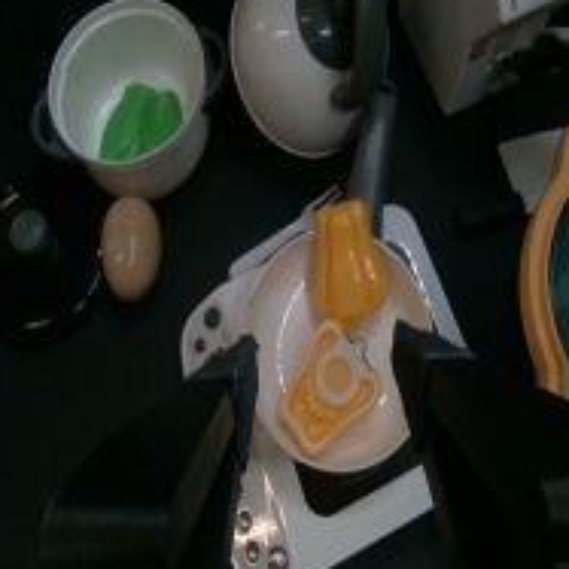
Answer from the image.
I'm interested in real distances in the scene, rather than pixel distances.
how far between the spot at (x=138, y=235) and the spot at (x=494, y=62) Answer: The 3D distance between the spot at (x=138, y=235) and the spot at (x=494, y=62) comes to 28.6 cm.
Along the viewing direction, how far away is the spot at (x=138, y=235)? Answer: The distance from the camera to the spot at (x=138, y=235) is 34.2 cm.
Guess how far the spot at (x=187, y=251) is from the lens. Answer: In camera coordinates, the spot at (x=187, y=251) has a depth of 37.5 cm.
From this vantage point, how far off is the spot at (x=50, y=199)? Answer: Relative to the camera, the spot at (x=50, y=199) sits at a depth of 37.3 cm.
